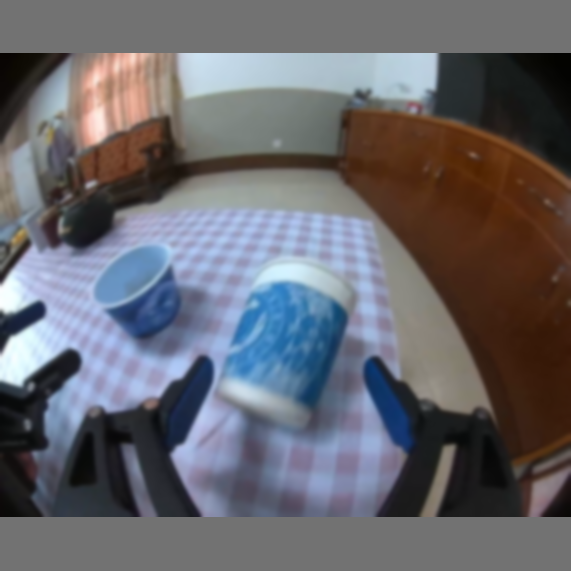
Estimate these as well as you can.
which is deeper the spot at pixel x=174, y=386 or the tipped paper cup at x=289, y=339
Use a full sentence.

As for the spot at pixel x=174, y=386 and the tipped paper cup at x=289, y=339, the farther away is the tipped paper cup at x=289, y=339.

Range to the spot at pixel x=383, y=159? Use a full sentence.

The range from the camera to the spot at pixel x=383, y=159 is 110.5 cm.

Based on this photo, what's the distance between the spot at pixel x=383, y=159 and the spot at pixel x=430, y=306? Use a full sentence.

From the spot at pixel x=383, y=159 to the spot at pixel x=430, y=306 it is 97.1 cm.

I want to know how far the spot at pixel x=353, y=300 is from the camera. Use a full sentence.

The spot at pixel x=353, y=300 sits 12.9 cm from the camera.

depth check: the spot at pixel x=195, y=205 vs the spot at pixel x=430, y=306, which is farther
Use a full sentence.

Of the spot at pixel x=195, y=205 and the spot at pixel x=430, y=306, the camera is farther from the spot at pixel x=195, y=205.

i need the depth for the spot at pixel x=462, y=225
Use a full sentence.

From the lens, the spot at pixel x=462, y=225 is about 62.3 cm away.

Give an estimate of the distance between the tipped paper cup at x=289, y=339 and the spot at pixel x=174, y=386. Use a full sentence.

The tipped paper cup at x=289, y=339 and the spot at pixel x=174, y=386 are 5.7 cm apart.

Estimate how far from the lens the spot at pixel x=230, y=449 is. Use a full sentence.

The spot at pixel x=230, y=449 is at a depth of 10.9 cm.

